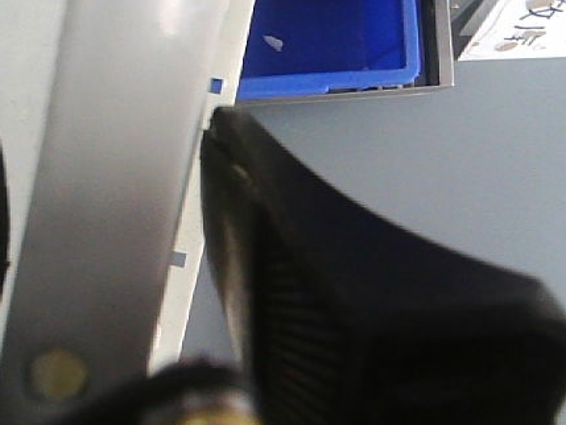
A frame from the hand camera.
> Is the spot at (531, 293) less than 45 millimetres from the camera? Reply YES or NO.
NO
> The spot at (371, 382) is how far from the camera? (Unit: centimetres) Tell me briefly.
The range from the camera to the spot at (371, 382) is 6.2 centimetres.
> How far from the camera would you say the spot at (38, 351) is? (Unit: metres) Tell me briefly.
The spot at (38, 351) lies at roughly 0.088 metres from the camera.
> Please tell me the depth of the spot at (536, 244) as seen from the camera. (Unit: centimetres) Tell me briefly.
From the viewpoint of this photo, the spot at (536, 244) is 104.4 centimetres away.
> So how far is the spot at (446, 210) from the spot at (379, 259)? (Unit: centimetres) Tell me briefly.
The 3D distance between the spot at (446, 210) and the spot at (379, 259) comes to 101.7 centimetres.
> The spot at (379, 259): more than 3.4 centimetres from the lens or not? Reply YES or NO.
YES
